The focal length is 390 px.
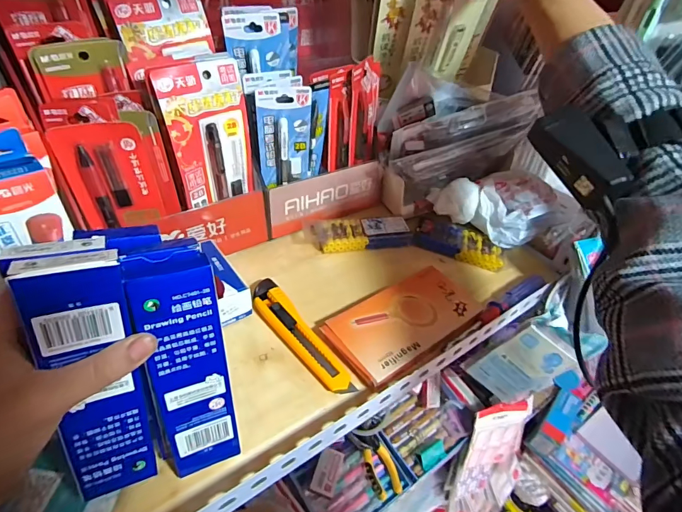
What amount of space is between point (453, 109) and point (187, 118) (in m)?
0.353

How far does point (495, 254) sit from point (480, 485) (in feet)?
1.840

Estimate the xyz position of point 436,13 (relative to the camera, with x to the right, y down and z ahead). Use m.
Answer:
(0.114, -0.291, 0.472)

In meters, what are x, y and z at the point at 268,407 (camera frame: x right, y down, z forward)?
(-0.066, 0.138, 0.359)

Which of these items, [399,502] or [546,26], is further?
[399,502]

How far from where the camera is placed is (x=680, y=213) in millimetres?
223

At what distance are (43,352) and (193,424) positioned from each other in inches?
4.46

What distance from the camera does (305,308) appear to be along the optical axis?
439mm

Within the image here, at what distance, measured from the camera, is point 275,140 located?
0.456m

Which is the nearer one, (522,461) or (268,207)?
(268,207)

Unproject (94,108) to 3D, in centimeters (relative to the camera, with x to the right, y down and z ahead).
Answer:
(-21.8, -13.0, 34.8)

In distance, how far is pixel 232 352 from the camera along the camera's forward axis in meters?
0.395

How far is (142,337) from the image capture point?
0.230 metres

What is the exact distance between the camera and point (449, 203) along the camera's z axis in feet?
1.752

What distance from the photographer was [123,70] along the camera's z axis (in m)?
0.375

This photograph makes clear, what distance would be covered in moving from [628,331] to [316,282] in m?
0.313

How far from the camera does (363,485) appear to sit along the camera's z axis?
653 millimetres

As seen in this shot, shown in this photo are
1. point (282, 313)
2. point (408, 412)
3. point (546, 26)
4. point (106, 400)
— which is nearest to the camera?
point (106, 400)

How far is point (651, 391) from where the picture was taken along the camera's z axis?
0.660 feet

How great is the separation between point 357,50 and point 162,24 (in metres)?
0.274

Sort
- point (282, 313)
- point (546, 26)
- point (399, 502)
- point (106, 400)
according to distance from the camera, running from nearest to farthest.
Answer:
point (106, 400) < point (546, 26) < point (282, 313) < point (399, 502)

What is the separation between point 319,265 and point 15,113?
1.041ft
